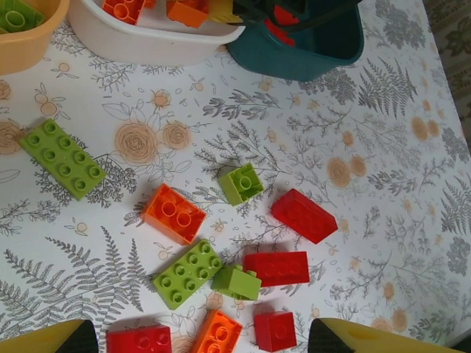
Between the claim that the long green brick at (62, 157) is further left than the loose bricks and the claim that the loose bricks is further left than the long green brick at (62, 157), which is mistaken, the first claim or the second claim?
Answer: the second claim
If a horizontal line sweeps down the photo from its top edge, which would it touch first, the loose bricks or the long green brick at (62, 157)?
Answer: the long green brick
